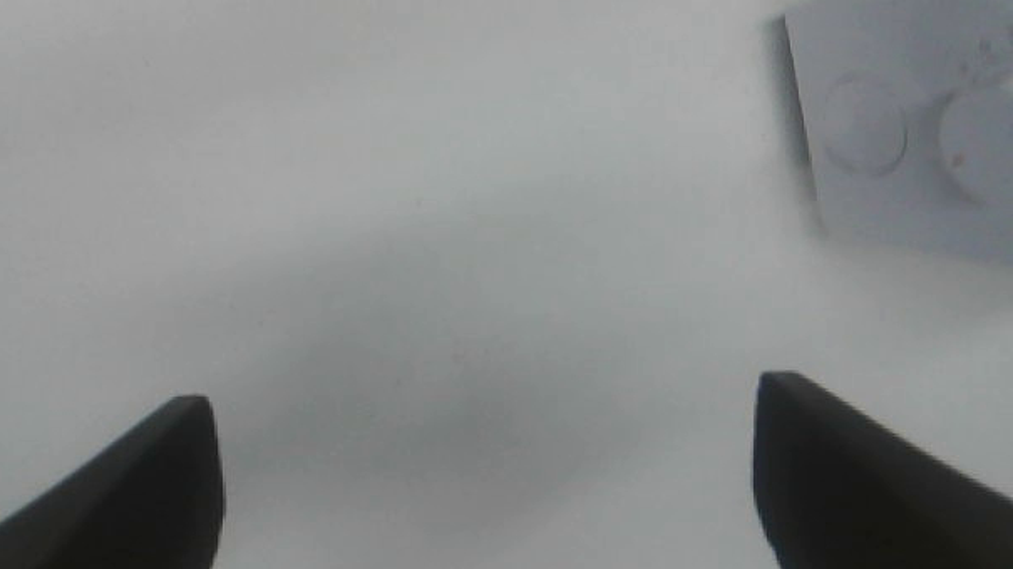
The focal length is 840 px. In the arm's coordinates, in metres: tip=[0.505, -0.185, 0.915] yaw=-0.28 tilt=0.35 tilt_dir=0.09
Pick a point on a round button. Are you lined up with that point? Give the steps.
Round button: at (866, 136)
Going straight down, the gripper lands at: (302, 207)
Gap right in the image ~ 0.182 m
Gap up in the image ~ 0.022 m
Image right, in the arm's axes = (cos(yaw), sin(yaw)) = (cos(-0.28), sin(-0.28)) = (0.961, -0.276)
Image up, in the arm's axes = (-sin(yaw), cos(yaw)) = (0.276, 0.961)
Move = gap right * image right + gap up * image up = 0.182 * (0.961, -0.276) + 0.022 * (0.276, 0.961) = (0.181, -0.029) m
New position = tip + move = (0.505, -0.185) + (0.181, -0.029) = (0.686, -0.214) m
Distance to move = sqrt(0.181**2 + (-0.029)**2) = 0.183 m
Lined up (within 0.02 m)? 0.183 >= 0.02, so no
